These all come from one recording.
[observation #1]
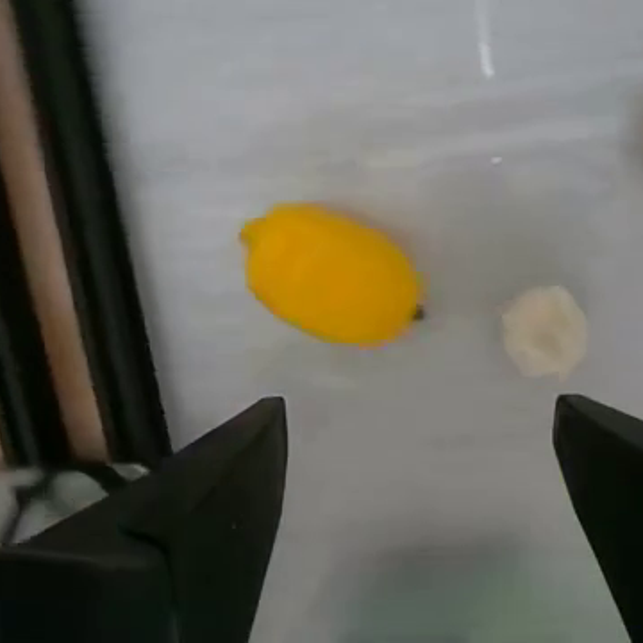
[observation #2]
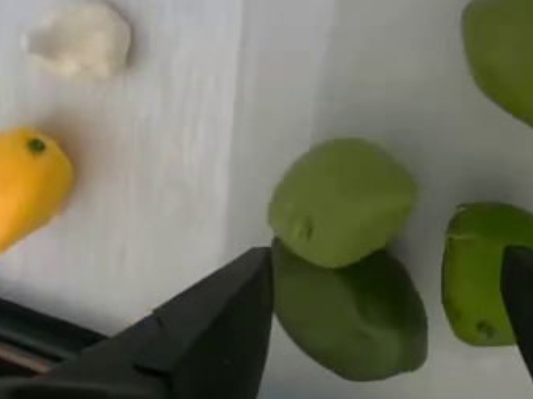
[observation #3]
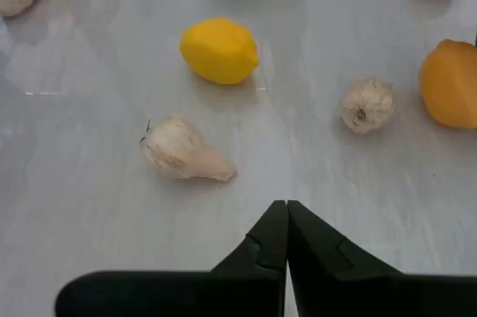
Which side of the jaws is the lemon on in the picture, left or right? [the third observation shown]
Left.
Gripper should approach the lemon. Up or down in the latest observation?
Up.
